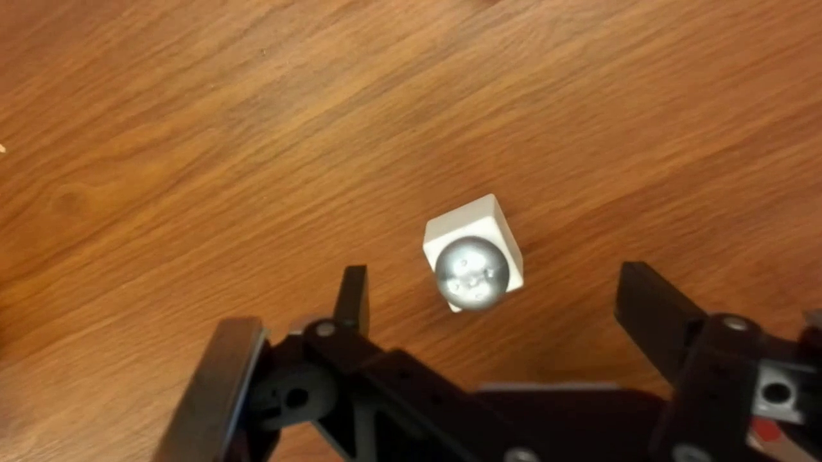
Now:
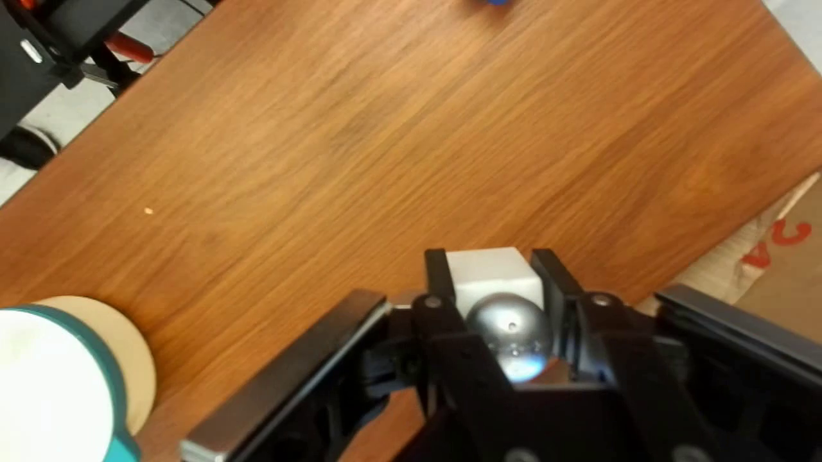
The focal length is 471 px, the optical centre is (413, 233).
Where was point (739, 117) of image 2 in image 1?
[801, 211]
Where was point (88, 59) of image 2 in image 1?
out of view
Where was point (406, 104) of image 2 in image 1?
[334, 84]
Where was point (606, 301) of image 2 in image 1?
on the gripper
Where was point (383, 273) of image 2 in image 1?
[266, 297]
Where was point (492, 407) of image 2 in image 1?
on the gripper
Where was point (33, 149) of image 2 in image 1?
hidden
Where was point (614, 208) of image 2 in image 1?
[584, 293]
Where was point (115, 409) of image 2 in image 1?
out of view
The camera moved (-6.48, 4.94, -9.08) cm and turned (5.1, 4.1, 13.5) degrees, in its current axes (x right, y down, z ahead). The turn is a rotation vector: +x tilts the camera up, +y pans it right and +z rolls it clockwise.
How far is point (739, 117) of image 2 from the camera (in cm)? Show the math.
In image 1: (801, 211)
Lens distortion: small
Corrected for the turn = (801, 211) rotated by (-5.1, -4.1, -13.5) degrees = (735, 172)
Parallax in y = 172 - 117 = 55 px
Pixels from centre = 172 - 233 = -61 px
Depth = (focal length * move down - pixels from centre * move ahead) / parallax = (471 * 4.94 - (-61) * (-9.08)) / 55 = (2326.74 - 553.88) / 55 = 1772.86 / 55 = 32.2 cm
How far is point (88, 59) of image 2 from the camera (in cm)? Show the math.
In image 1: out of view, so can't triangulate
Estimated depth ≈ 40.1 cm
